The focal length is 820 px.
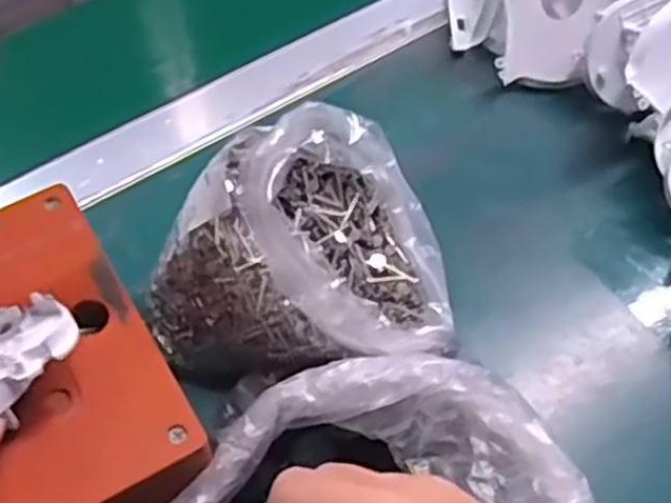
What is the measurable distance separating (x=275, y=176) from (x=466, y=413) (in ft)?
0.430

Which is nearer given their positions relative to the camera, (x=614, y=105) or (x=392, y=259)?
(x=392, y=259)

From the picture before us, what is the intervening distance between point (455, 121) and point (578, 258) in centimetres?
11.2

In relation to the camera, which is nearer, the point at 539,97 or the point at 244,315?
the point at 244,315

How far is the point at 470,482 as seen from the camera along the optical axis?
348 millimetres

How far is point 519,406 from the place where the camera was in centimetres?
35.2

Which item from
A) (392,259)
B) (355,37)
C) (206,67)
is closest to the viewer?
(392,259)

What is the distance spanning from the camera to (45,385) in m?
0.325

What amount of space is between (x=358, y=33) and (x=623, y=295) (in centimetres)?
23.6

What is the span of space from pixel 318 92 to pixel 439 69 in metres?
0.078

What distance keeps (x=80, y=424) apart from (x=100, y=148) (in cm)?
20.7

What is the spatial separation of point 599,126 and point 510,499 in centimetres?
25.2

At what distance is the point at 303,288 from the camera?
0.345 m

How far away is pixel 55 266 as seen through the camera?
352 millimetres

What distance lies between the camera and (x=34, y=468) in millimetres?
307

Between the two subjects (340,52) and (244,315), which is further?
(340,52)

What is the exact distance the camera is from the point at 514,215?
46.7 cm

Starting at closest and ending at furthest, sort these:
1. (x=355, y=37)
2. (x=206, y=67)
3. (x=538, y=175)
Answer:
(x=538, y=175) < (x=355, y=37) < (x=206, y=67)

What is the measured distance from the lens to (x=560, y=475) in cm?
33.9

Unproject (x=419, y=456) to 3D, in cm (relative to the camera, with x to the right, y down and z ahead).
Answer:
(3.7, 9.1, 36.0)

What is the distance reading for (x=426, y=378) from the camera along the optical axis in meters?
0.346

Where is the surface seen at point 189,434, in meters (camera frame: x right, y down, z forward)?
(-0.058, 0.073, 0.318)

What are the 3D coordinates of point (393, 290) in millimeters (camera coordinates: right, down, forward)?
(27, 19, 384)
